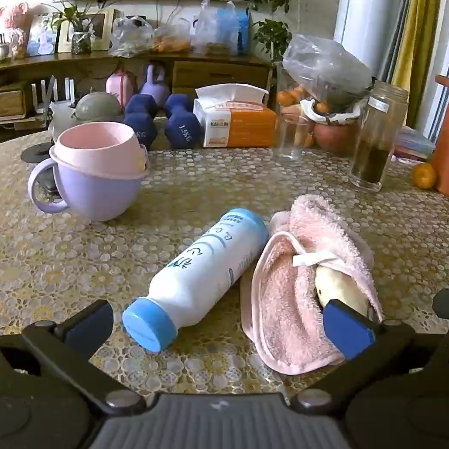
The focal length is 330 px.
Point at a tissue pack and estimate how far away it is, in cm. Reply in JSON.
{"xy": [239, 117], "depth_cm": 53.5}
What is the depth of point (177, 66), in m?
1.536
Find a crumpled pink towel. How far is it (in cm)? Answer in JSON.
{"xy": [305, 282], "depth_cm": 25.7}
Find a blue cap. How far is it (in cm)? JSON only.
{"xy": [150, 325], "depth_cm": 20.8}
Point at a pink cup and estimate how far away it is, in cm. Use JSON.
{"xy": [95, 173], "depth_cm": 29.7}
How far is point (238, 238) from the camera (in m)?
0.283
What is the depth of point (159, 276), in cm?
24.1
